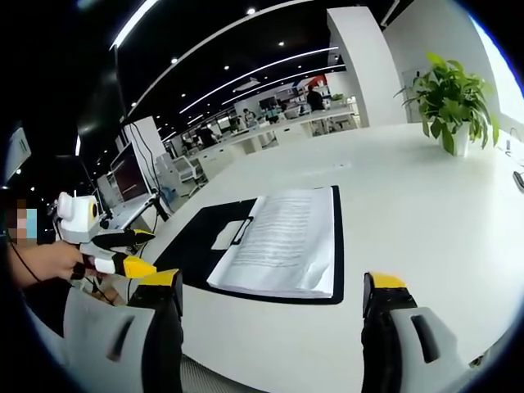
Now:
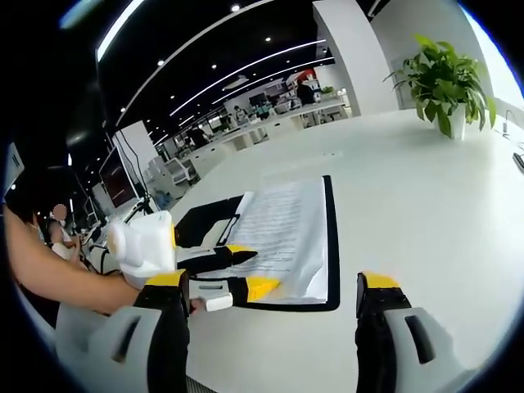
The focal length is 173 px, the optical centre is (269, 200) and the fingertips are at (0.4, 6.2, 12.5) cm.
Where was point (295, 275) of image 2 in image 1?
[303, 272]
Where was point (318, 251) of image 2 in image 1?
[325, 251]
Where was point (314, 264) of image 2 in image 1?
[321, 263]
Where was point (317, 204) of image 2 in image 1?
[325, 210]
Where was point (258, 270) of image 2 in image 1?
[268, 266]
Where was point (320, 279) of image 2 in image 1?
[326, 276]
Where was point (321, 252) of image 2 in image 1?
[328, 252]
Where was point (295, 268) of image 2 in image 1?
[304, 265]
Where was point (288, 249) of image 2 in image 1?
[297, 249]
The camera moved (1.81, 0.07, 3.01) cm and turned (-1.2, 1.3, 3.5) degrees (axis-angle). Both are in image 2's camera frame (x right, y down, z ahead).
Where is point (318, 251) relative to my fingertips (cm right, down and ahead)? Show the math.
In image 1: (325, 251)
Lens distortion: small
Corrected for the turn = (325, 251) rotated by (1.2, -1.3, -3.5) degrees = (323, 243)
Disparity in y = 243 − 251 = -8 px, too small to triangulate
Depth by eye ≈ 21.8 cm
Right of the camera ≈ 6.7 cm
Down from the camera ≈ 6.9 cm
Offset = (right, down, depth) − fingertips = (6.7, 6.9, 21.8) − (0.4, 6.2, 12.5) = (6.3, 0.7, 9.3) cm
Between the fingers? no
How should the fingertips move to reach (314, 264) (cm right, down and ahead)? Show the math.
In image 1: (321, 263)
Lens distortion: small
Corrected for the turn = (321, 263) rotated by (1.2, -1.3, -3.5) degrees = (320, 255)
Disparity in y = 255 − 264 = -9 px, too small to triangulate
Depth by eye ≈ 20.2 cm
Right of the camera ≈ 5.8 cm
Down from the camera ≈ 8.1 cm
Offset = (right, down, depth) − fingertips = (5.8, 8.1, 20.2) − (0.4, 6.2, 12.5) = (5.4, 1.9, 7.7) cm
Between the fingers? no
